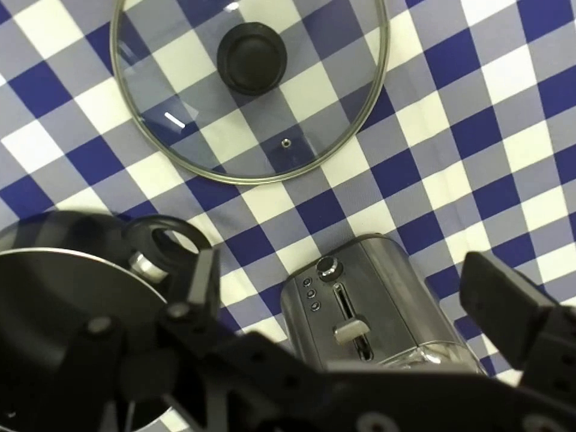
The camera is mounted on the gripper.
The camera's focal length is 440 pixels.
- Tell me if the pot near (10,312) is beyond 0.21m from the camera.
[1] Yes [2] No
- 1
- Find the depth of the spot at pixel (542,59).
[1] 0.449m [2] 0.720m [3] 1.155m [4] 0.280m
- 1
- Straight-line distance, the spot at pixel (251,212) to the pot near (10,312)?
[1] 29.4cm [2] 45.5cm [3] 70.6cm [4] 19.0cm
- 1
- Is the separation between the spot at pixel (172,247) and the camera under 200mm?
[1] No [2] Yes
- 1
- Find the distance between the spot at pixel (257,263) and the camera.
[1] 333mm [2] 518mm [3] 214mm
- 2
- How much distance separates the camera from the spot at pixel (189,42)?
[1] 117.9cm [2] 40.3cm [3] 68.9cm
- 2
